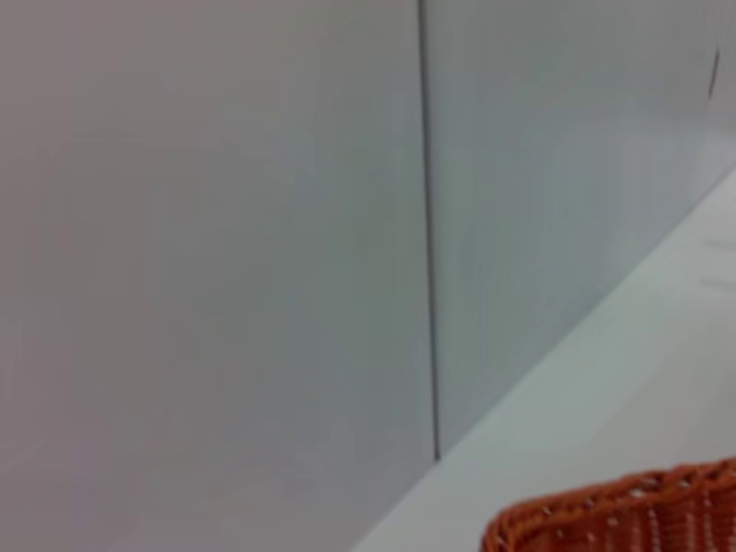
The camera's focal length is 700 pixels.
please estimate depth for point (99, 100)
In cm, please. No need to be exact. 25 centimeters.
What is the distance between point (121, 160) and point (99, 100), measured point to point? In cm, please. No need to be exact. 2 centimeters.
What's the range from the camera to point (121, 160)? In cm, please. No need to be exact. 26 centimeters.
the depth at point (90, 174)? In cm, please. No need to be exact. 25 centimeters.
